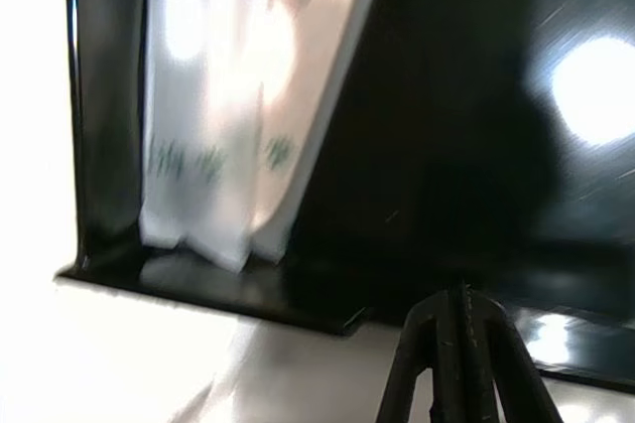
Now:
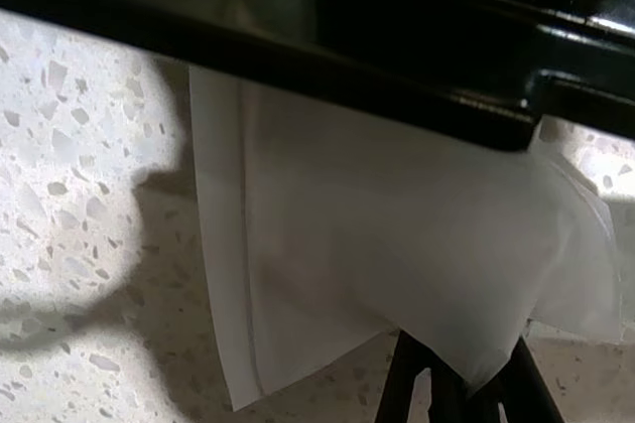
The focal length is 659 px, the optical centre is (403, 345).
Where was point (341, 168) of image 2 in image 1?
[305, 339]
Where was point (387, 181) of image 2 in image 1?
[328, 343]
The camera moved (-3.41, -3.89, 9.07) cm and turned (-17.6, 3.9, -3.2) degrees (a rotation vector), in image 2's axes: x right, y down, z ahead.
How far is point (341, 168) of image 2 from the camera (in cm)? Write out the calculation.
Same point in image 1: (305, 339)
Lens distortion: small
Corrected for the turn = (305, 339) rotated by (17.6, -3.9, 3.2) degrees = (258, 121)
Shift in x = 258 - 341 = -83 px
Pixels from centre = 258 - 403 = -145 px
Depth = (focal length × move right - pixels from centre × move ahead) / shift = (659 × (-3.41) - (-145) × 9.07) / (-83) = (-2247.19 - (-1315.15)) / (-83) = -932.04 / (-83) = 11.2 cm
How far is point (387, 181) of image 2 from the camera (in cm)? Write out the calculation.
Same point in image 1: (328, 343)
Lens distortion: small
Corrected for the turn = (328, 343) rotated by (17.6, -3.9, 3.2) degrees = (283, 127)
Shift in x = 283 - 387 = -104 px
Pixels from centre = 283 - 403 = -120 px
Depth = (focal length × move right - pixels from centre × move ahead) / shift = (659 × (-3.41) - (-120) × 9.07) / (-104) = (-2247.19 - (-1088.4)) / (-104) = -1158.79 / (-104) = 11.1 cm
